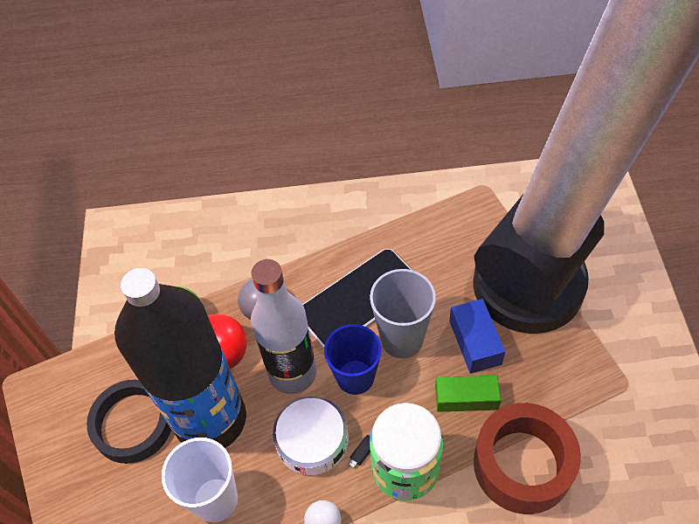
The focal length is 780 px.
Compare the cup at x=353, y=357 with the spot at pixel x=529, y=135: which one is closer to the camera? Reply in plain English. In the comparison between the cup at x=353, y=357 and the spot at pixel x=529, y=135, the closer to the camera is the cup at x=353, y=357.
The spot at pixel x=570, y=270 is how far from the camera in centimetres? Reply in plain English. From the viewpoint of this photo, the spot at pixel x=570, y=270 is 89 cm away.
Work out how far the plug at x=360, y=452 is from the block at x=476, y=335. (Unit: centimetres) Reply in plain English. The Euclidean distance from the plug at x=360, y=452 to the block at x=476, y=335 measures 20 cm.
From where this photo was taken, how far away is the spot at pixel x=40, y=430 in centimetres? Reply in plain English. The z-distance from the camera to the spot at pixel x=40, y=430 is 94 cm.
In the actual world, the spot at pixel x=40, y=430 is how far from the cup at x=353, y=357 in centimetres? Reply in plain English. The vector from the spot at pixel x=40, y=430 to the cup at x=353, y=357 has a length of 39 cm.
